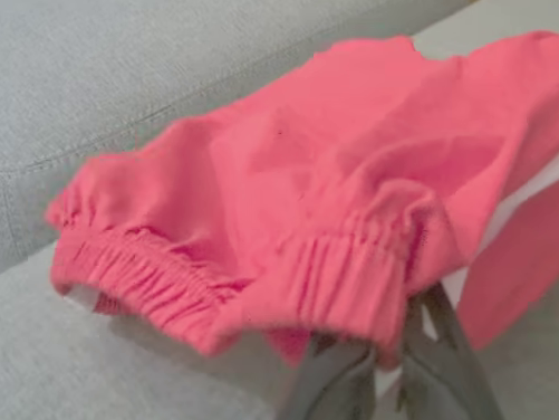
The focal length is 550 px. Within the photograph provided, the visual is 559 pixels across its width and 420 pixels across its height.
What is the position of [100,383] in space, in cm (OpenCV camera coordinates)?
(-6.3, 6.3, 20.8)

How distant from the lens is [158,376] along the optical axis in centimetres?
20.4

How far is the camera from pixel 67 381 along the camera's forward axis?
0.701 feet

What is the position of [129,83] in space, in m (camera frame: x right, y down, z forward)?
(-0.113, -0.098, 0.457)

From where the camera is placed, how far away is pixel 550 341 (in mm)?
176

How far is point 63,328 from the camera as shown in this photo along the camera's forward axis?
0.779 ft

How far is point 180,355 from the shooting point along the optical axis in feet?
0.685

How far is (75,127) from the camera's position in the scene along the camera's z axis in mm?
434

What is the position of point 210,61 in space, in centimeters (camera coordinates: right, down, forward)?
(-5.4, -12.2, 47.6)

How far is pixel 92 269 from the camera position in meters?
0.191

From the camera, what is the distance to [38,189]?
420 millimetres

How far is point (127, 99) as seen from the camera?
449mm
